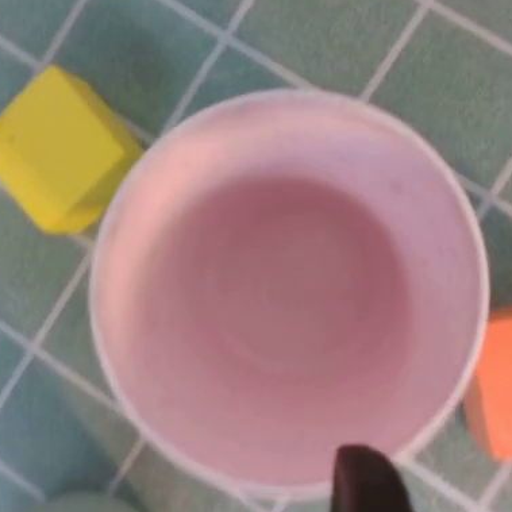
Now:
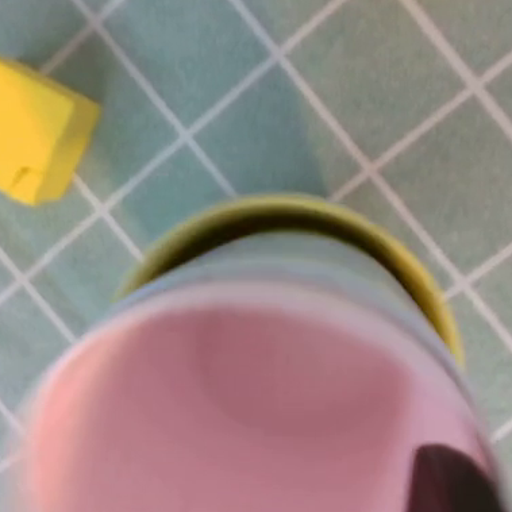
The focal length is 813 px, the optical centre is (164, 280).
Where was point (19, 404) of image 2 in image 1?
out of view
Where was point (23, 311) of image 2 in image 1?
out of view
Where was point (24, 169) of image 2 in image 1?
out of view
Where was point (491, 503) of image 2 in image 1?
on the gripper
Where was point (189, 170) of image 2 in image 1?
out of view
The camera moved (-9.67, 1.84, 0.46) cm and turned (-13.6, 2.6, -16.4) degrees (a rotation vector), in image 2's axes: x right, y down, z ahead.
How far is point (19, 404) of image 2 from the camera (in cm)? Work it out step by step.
Same point in image 1: out of view, so can't triangulate
Depth by eye ≈ 33.5 cm
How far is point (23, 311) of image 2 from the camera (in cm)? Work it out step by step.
Same point in image 1: out of view, so can't triangulate
Depth by eye ≈ 32.7 cm
